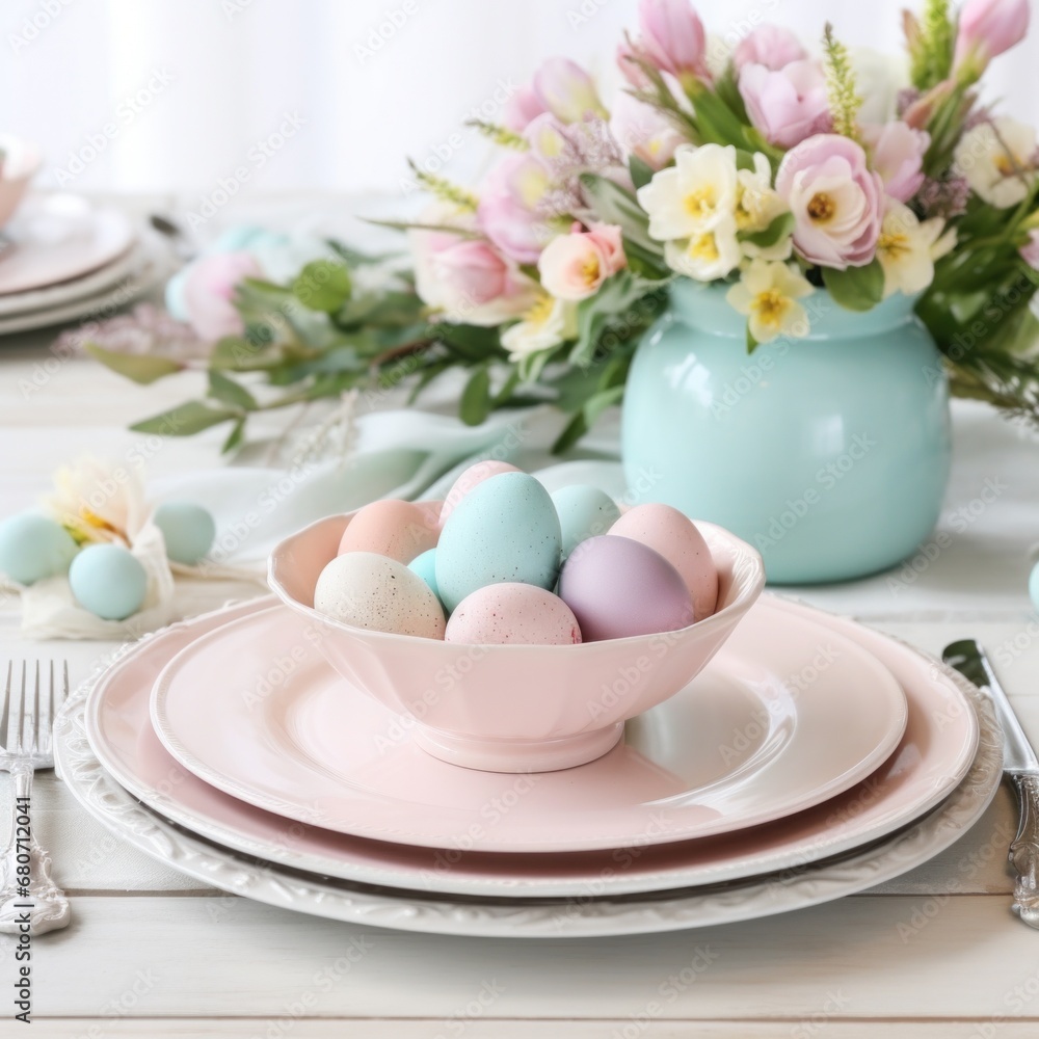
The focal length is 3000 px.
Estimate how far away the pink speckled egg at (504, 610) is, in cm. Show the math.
Opposite edges: (445, 629), (580, 629)
Physical size ≈ 4.3 cm
Apparent size = 580 − 445 = 135 px
Distance = focal length × physical size / apparent size = 3000 × 4.3 / 135 = 95.6 cm
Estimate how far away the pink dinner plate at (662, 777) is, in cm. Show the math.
Opposite edges: (155, 729), (906, 725)
Physical size ≈ 24.3 cm
Apparent size = √((906 − 155)² + (729 − 725)²) = 751 px
Distance = focal length × physical size / apparent size = 3000 × 24.3 / 751 = 97.1 cm
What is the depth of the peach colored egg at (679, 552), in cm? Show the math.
Opposite edges: (621, 516), (715, 610)
Physical size ≈ 4.4 cm
Apparent size = √((715 − 621)² + (610 − 516)²) = 133 px
Distance = focal length × physical size / apparent size = 3000 × 4.4 / 133 = 99.2 cm
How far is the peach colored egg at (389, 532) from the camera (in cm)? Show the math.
Opposite edges: (344, 531), (438, 537)
Physical size ≈ 3.2 cm
Apparent size = √((438 − 344)² + (537 − 531)²) = 94 px
Distance = focal length × physical size / apparent size = 3000 × 3.2 / 94 = 102.1 cm
